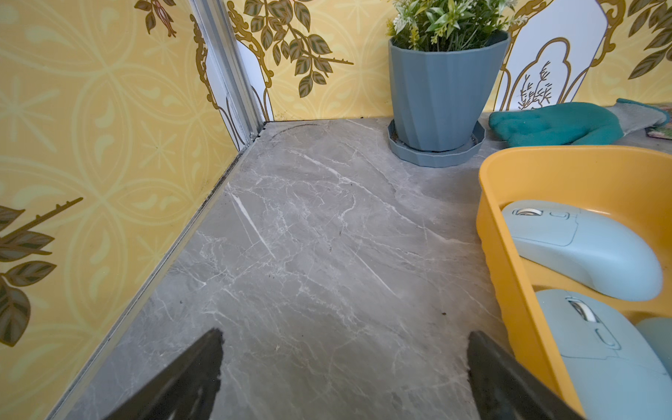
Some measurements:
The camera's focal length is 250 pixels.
1. Tell me the distance from the viewpoint to the spot at (276, 236). Give it in centimetres. Digits only.
27.9
2. Please give distance of the spot at (55, 26) from the spot at (276, 236). Give it in centimetres. Digits only.
26.7
3. What's the camera's distance to the spot at (461, 195)? Give it in centimetres. Digits only.
28.6
